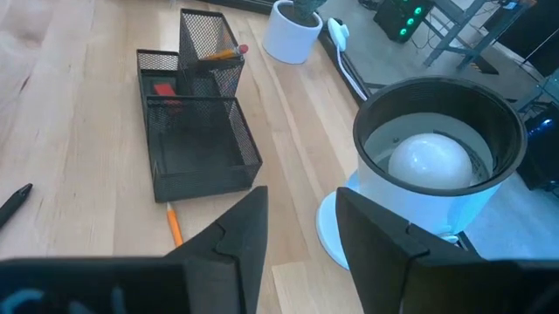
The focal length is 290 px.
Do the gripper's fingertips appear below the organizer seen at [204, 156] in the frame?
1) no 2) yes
2)
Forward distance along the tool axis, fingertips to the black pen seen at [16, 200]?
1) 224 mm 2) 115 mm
2)
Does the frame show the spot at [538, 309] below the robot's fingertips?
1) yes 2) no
1)
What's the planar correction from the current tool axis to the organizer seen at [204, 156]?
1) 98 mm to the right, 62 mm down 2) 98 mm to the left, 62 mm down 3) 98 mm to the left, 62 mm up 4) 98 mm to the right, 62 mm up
2)
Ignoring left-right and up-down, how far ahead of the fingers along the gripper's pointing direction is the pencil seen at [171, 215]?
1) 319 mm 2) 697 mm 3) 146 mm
3)
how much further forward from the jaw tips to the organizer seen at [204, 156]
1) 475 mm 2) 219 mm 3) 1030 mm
2)
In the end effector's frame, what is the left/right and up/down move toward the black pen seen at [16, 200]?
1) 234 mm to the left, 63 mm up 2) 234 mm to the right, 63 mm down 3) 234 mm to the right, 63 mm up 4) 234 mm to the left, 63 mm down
4)
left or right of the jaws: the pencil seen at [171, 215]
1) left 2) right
1)
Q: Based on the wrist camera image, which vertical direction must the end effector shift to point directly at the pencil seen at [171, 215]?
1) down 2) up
1)
